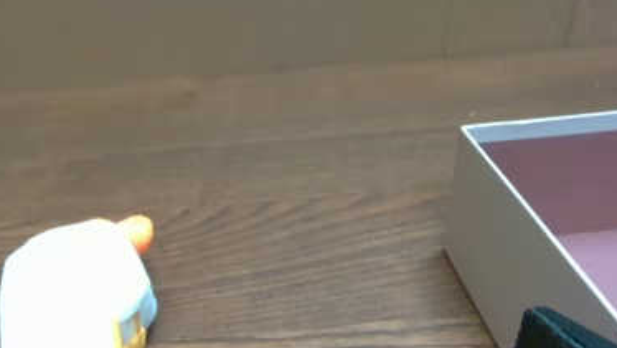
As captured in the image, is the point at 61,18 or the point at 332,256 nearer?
the point at 332,256

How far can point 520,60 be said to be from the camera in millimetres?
616

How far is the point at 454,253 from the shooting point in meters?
0.34

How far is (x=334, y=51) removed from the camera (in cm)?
60.8

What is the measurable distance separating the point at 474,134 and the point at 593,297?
0.12 meters

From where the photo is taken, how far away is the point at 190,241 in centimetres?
37.0

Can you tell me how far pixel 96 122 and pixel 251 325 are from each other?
305 mm

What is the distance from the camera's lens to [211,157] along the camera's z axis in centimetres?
46.0

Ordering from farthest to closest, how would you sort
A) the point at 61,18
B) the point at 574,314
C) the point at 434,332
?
1. the point at 61,18
2. the point at 434,332
3. the point at 574,314

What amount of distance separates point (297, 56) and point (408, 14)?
0.428 ft

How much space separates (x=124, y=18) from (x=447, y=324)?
1.447 ft

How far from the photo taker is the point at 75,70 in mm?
577

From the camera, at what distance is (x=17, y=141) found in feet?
1.61

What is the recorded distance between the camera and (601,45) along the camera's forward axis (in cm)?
64.5

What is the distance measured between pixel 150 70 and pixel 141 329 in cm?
38.9

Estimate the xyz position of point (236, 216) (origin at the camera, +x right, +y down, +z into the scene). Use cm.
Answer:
(-5.3, 3.1, 39.3)

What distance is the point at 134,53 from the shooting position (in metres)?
0.58

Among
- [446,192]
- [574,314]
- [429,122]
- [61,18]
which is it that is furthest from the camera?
[61,18]

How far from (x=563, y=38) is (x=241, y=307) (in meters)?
0.52

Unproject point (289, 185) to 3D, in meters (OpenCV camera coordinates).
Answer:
(-0.016, 0.009, 0.424)

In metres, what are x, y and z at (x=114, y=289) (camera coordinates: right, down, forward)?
(-0.092, 0.055, 0.251)

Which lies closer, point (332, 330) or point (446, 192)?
point (332, 330)

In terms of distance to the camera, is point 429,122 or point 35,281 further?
point 429,122
